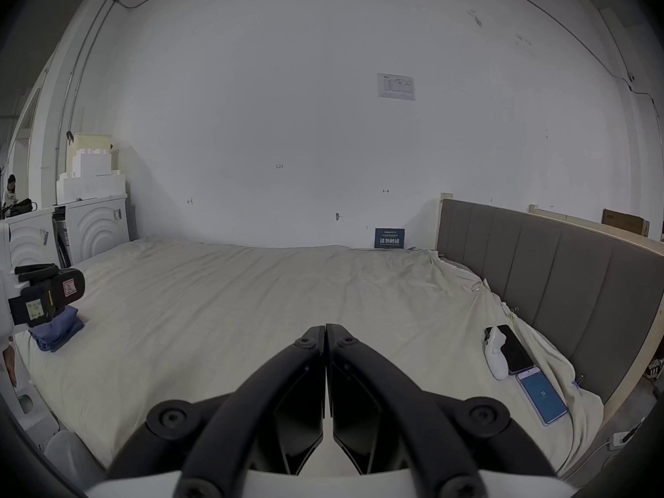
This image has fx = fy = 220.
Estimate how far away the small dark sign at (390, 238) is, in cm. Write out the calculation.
True span: about 17.6 cm
Edge pixels: (375, 238), (404, 238)
Apparent span = 404 - 375 = 29 px
Distance from the camera = focal length * true span / apparent span = 220 * 17.6 / 29 = 133.5 cm
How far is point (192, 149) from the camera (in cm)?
118.6
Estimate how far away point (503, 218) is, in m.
0.57
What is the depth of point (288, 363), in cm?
7.0
